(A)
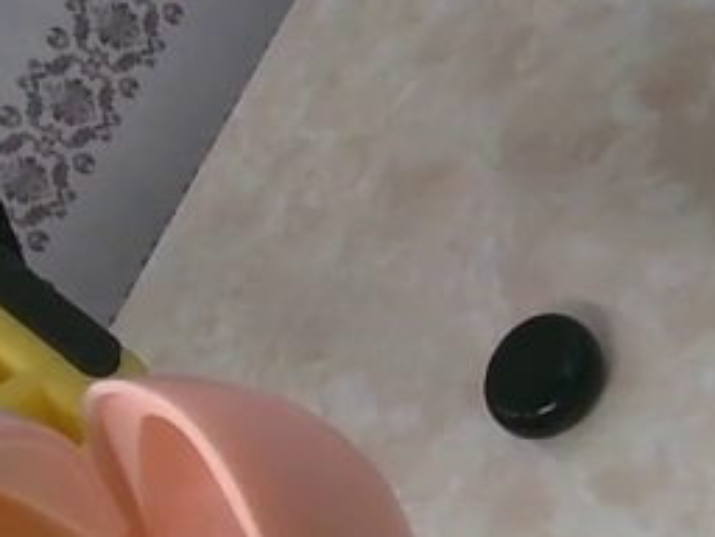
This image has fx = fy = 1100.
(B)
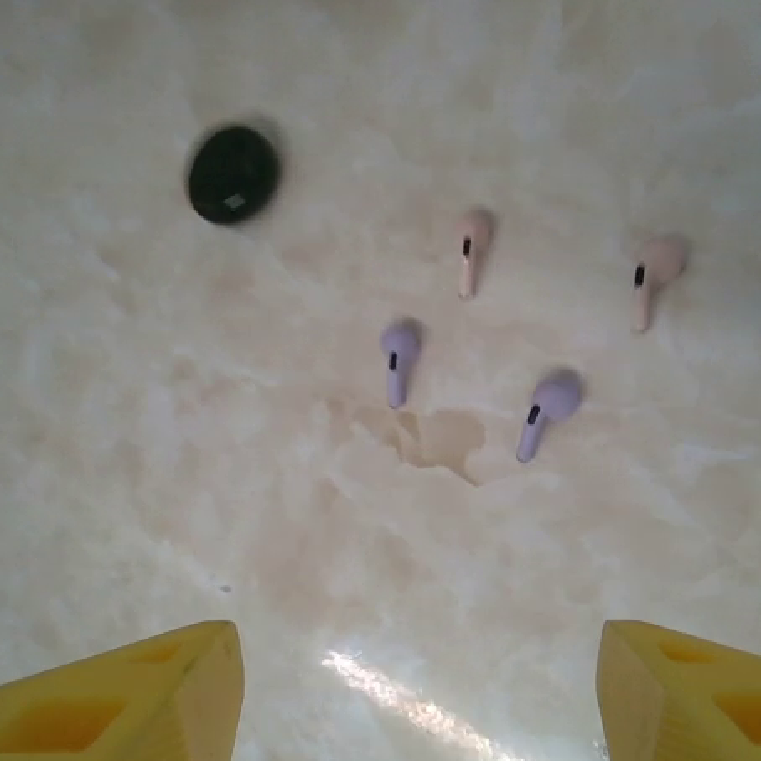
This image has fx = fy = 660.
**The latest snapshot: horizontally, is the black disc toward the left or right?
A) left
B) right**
A)

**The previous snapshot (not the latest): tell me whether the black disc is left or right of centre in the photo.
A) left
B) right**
B)

